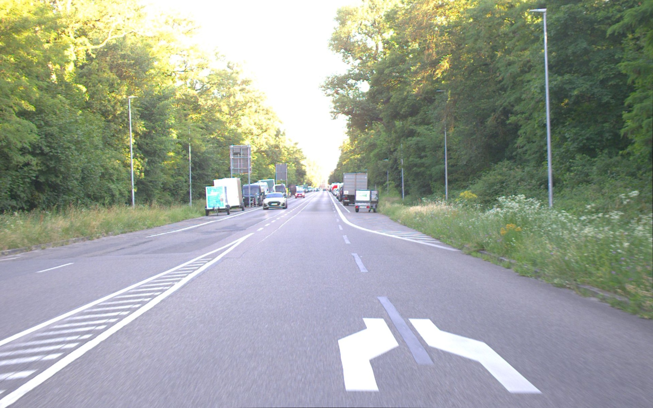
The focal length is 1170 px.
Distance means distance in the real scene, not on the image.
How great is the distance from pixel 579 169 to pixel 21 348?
137 feet

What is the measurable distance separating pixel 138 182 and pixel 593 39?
34.7 meters

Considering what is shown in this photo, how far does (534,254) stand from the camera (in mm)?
25709

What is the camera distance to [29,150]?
179 feet

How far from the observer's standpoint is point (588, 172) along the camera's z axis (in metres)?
48.1

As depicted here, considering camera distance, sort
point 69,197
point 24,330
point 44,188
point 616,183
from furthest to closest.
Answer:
point 69,197 > point 44,188 > point 616,183 > point 24,330

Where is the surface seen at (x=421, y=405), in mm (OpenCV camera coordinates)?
(728, 1520, 8690)

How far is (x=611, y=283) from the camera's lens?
17585 millimetres

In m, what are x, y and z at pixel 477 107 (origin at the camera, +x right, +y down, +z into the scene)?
(10.05, -5.98, 76.36)

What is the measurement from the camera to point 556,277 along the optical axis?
60.4ft

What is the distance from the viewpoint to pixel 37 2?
166 ft

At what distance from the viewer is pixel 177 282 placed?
20383 millimetres

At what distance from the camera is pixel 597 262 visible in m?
19.6

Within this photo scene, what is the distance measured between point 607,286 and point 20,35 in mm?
39025

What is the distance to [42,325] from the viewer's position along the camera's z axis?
13997 millimetres

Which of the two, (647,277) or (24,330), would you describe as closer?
(24,330)

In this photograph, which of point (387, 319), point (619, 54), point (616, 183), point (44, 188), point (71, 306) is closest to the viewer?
point (387, 319)

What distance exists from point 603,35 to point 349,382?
43679 mm

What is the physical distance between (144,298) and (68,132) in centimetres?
3874

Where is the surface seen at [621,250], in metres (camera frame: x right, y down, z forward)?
(4.74, 0.80, 18.58)

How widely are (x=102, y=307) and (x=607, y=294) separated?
745 cm

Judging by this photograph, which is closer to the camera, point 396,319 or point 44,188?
point 396,319
